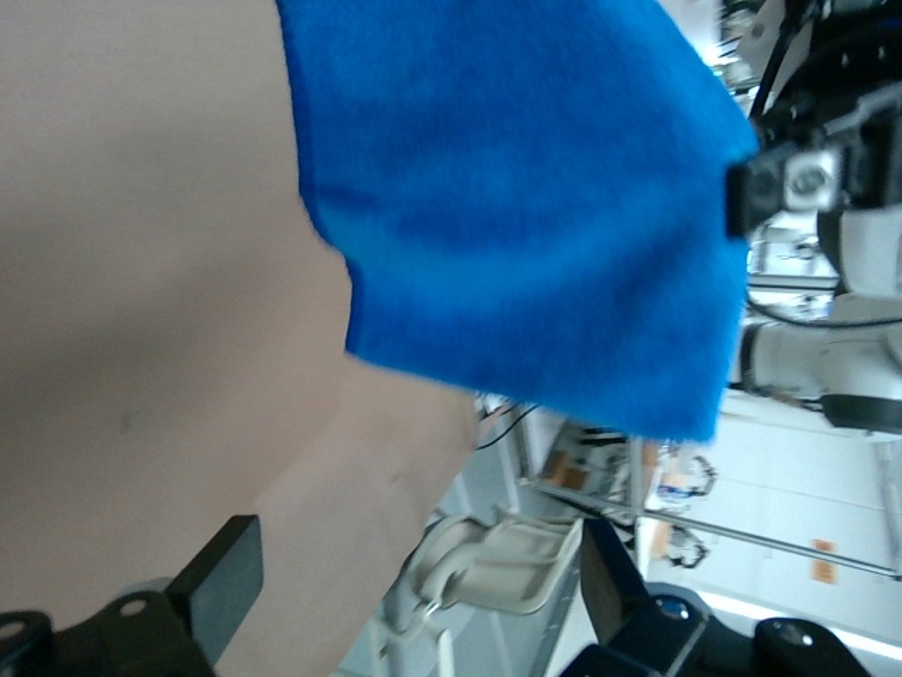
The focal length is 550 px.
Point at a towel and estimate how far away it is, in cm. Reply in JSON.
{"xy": [515, 161], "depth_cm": 16.0}
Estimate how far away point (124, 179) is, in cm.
46.6
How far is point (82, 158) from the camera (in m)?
0.436
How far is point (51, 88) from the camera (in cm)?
41.3
